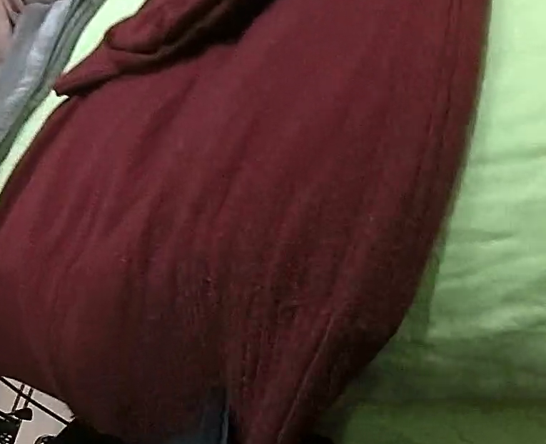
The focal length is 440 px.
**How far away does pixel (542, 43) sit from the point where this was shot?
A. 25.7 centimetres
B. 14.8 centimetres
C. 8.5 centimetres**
C

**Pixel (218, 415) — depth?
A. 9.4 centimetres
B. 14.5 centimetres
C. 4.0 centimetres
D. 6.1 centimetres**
A

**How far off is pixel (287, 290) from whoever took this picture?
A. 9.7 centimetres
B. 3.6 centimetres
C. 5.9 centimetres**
A

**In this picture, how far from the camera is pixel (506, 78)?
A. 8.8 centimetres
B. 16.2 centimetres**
A

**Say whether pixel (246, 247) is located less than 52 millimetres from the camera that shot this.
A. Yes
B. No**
B

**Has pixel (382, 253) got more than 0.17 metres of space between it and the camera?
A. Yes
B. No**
B

